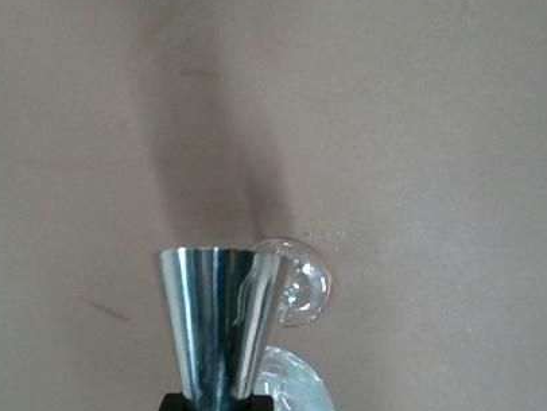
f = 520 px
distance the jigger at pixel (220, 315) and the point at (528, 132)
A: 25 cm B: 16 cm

A

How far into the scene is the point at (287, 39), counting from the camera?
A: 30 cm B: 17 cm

A

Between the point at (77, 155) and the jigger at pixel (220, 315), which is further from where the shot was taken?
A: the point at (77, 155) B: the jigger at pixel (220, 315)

A

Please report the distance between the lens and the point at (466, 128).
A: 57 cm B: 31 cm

B

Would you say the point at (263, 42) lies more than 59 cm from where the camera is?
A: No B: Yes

A

